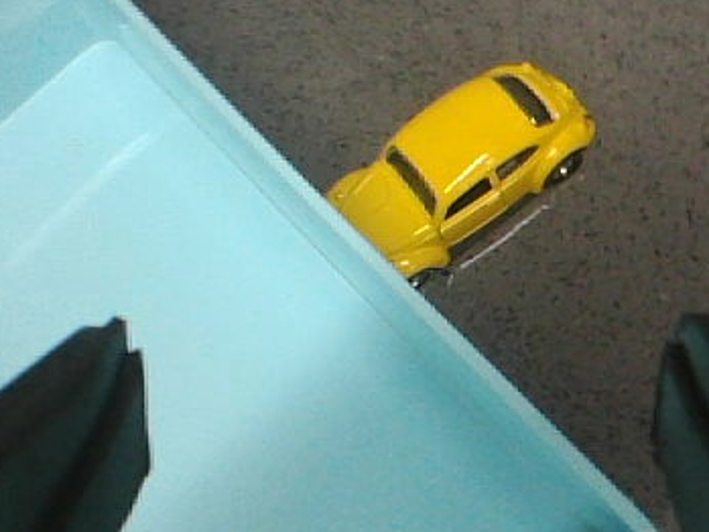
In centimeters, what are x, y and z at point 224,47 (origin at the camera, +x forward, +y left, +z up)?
(41.8, 5.5, 9.2)

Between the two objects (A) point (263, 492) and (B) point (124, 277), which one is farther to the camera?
(B) point (124, 277)

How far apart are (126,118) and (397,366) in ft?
0.519

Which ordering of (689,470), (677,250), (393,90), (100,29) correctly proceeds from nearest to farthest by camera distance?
1. (689,470)
2. (677,250)
3. (393,90)
4. (100,29)

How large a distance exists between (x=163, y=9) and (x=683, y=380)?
36.8 centimetres

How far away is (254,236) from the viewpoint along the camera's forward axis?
1.263 ft

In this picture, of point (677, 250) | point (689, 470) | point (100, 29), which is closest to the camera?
point (689, 470)

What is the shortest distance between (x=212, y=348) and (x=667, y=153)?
18.1cm

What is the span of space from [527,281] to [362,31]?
127 millimetres

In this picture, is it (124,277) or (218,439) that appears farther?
(124,277)

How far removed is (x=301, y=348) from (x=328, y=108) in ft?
0.319

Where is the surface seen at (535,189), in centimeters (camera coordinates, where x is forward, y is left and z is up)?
(35.5, -6.5, 2.7)

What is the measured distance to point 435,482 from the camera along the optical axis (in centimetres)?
34.1

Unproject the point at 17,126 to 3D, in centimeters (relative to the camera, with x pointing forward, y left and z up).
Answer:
(42.7, 14.3, 5.9)

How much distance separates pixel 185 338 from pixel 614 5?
8.20 inches

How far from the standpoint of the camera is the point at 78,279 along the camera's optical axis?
0.397 meters

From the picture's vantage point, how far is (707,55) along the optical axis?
36.3 cm

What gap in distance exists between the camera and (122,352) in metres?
0.110

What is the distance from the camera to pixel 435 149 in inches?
13.29

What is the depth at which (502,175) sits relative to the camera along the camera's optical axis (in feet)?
1.108

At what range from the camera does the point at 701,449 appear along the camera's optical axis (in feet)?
0.331

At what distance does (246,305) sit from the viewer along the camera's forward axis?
377 mm
